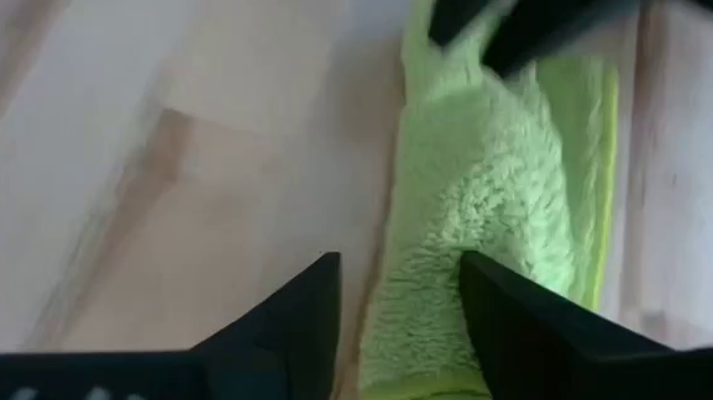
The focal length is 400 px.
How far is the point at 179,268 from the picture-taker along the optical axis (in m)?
0.125

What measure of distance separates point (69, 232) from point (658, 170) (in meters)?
0.219

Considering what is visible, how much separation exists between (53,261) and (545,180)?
15.0cm

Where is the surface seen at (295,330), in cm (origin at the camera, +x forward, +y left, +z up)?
(6.5, 1.0, -2.1)

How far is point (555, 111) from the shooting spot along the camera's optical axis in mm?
151

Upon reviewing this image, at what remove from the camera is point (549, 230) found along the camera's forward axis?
11.9cm

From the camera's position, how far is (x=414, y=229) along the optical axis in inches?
4.37

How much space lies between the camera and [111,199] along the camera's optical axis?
0.126 metres

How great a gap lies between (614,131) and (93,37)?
0.649ft

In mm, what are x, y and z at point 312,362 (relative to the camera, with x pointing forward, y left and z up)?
(72, 8, -29)

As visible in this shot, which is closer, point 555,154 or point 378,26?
point 555,154

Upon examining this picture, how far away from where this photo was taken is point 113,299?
120 millimetres

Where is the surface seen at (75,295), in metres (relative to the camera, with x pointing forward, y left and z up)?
(0.118, 0.082, -0.028)

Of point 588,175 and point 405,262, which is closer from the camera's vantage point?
point 405,262

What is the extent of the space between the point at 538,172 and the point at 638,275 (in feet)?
0.235

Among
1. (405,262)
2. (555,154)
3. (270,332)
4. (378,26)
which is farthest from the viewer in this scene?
(378,26)

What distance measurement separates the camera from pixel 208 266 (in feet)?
0.415

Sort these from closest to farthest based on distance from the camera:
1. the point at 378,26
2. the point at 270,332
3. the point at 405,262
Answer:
the point at 270,332 → the point at 405,262 → the point at 378,26

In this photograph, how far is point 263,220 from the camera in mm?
133

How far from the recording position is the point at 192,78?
0.141m

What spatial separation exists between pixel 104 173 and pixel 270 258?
59 mm

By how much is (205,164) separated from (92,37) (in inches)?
2.37

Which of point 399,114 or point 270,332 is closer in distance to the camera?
point 270,332
